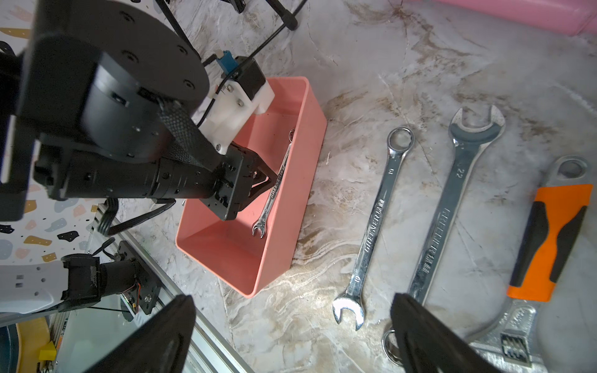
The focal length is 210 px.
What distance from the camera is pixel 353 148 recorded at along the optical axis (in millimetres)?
274

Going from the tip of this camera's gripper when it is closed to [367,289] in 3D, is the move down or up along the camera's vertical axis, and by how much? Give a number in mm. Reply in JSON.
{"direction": "down", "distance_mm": 62}

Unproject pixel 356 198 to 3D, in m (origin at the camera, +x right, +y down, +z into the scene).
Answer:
(0.078, 0.015, 0.264)

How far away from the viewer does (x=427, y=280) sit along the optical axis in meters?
0.214

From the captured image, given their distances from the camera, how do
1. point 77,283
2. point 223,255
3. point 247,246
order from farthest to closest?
point 77,283 > point 247,246 > point 223,255

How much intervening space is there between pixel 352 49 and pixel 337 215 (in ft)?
0.708

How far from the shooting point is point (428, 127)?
0.235 m

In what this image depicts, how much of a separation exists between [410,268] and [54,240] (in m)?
0.898

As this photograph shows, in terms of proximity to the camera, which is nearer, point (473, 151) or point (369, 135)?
point (473, 151)

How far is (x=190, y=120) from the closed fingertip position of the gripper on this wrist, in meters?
0.111

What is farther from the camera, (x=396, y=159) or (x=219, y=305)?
(x=219, y=305)

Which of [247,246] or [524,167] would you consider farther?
[247,246]

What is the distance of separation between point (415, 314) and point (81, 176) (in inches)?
7.40

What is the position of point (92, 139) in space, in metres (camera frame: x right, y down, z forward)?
(-0.115, -0.024, 0.118)

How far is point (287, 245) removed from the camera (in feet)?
0.867

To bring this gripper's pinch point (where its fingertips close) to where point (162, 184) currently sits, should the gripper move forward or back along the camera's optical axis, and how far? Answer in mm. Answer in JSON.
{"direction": "forward", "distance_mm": 71}

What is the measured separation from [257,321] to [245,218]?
14.4cm

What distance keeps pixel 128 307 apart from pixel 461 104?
69.4 cm

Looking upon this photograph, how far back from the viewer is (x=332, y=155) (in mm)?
287

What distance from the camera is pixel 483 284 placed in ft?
0.641

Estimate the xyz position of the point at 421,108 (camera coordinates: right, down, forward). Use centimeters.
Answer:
(14.6, -8.3, 24.0)

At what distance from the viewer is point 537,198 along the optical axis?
0.594 feet

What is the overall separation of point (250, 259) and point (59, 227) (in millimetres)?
670

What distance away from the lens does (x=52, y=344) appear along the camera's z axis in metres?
0.683

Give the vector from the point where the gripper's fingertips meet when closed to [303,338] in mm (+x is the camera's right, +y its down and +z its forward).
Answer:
(11, 136, 178)

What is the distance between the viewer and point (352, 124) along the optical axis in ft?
0.916

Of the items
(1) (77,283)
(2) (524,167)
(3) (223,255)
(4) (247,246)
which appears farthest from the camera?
(1) (77,283)
